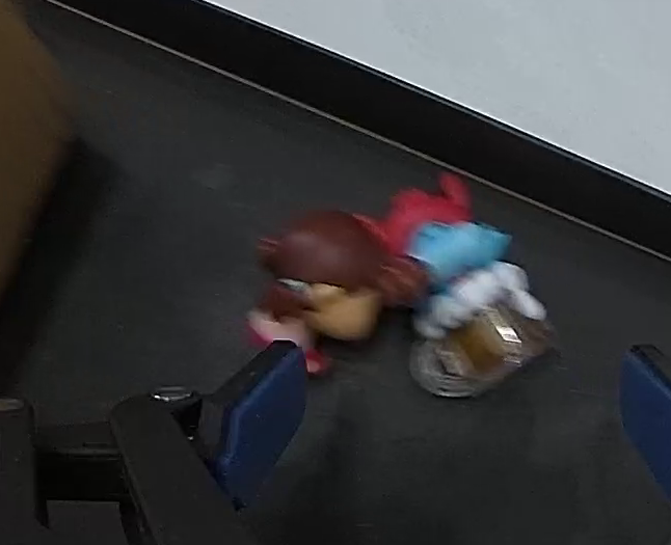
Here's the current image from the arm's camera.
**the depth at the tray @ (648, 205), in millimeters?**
About 198 mm.

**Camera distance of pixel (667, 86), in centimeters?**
About 23.7 cm.

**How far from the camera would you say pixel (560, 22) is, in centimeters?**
About 24.7 cm.

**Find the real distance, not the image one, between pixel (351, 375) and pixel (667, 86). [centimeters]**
About 14.3 cm.

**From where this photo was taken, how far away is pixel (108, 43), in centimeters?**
About 25.2 cm.

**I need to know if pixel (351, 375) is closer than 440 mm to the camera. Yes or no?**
Yes.

